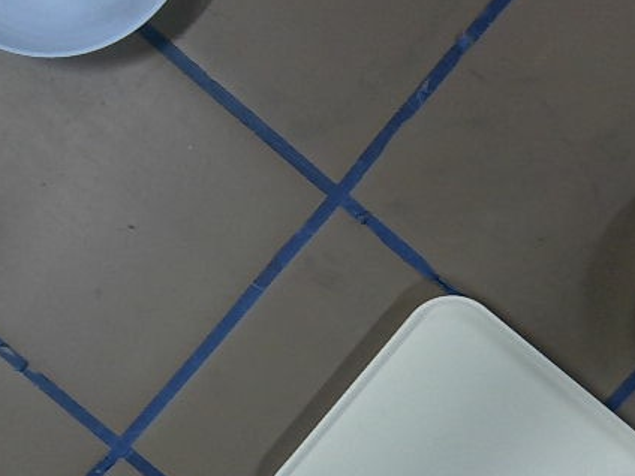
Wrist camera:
Query: What distance separates the surface at column 478, row 436 from the camera?
(A) 85.1 cm
(B) 151.0 cm
(C) 47.9 cm
(D) 27.0 cm
Result: C
Query: What depth would a depth sensor at the camera report for the surface at column 532, row 398?
(A) 116.9 cm
(B) 47.6 cm
(C) 74.6 cm
Result: B
Query: What is the distance between the camera and the surface at column 83, row 457?
(A) 23.6 cm
(B) 49.7 cm
(C) 11.2 cm
(D) 5.3 cm
Result: B
Query: Find the depth of the surface at column 454, row 252.
(A) 227.8 cm
(B) 499.1 cm
(C) 104.0 cm
(D) 47.5 cm
Result: D
Query: So how far is the surface at column 478, row 436 from the surface at column 532, row 398?
(A) 0.6 cm
(B) 2.4 cm
(C) 1.2 cm
(D) 4.5 cm
Result: D
Query: Give the depth of the surface at column 211, row 171 relative to the camera.
(A) 83.0 cm
(B) 47.9 cm
Result: B
